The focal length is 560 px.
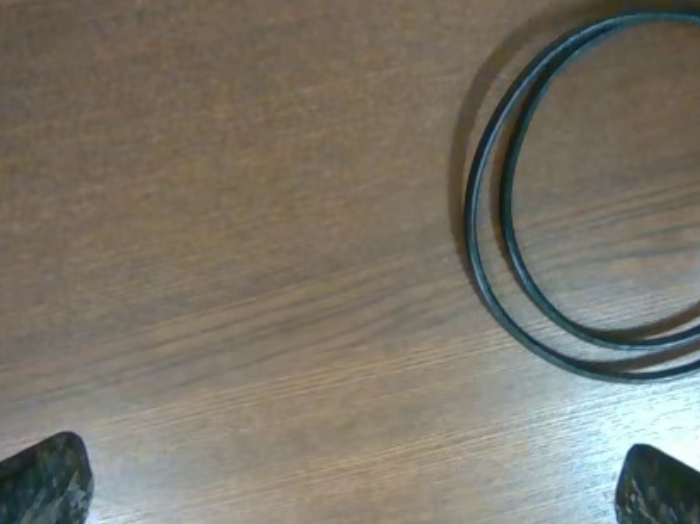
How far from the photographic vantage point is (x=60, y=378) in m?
0.252

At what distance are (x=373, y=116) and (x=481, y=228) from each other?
0.071 metres

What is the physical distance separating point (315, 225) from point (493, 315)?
0.305ft

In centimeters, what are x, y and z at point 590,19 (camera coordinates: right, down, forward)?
(10.7, -10.8, 24.4)

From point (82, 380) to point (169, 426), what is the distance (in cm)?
4.4

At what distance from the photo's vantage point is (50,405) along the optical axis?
0.831ft

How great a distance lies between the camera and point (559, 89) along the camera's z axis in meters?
0.248

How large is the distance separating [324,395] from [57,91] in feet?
0.577

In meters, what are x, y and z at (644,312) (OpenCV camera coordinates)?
(0.146, 0.025, 0.267)

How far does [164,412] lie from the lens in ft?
0.846

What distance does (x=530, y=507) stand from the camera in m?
0.280

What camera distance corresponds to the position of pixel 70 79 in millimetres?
233

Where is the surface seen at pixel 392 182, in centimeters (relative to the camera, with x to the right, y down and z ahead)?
(1.9, -3.5, 24.9)

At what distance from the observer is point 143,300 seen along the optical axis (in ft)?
0.817

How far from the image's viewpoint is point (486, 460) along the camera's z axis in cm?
27.4

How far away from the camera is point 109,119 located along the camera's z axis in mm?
236

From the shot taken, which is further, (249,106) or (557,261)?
(557,261)

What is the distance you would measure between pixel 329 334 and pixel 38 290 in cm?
13.0

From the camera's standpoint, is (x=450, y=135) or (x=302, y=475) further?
(x=302, y=475)

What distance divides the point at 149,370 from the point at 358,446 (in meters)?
0.105

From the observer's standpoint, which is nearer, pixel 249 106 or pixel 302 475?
pixel 249 106
